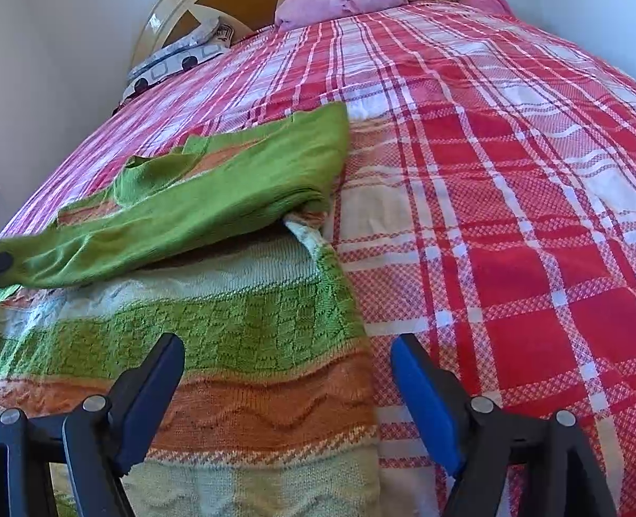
The spot at pixel column 61, row 484 lies at roughly 90mm from the camera.
The spot at pixel column 21, row 194 appears at a camera distance of 1180mm.
In terms of distance to the camera, between the spot at pixel column 219, row 513 and the spot at pixel column 309, row 238 the larger belongs to the spot at pixel column 309, row 238.
When the spot at pixel column 373, row 0 and the spot at pixel column 253, row 392 are compared by camera distance, the farther is the spot at pixel column 373, row 0.
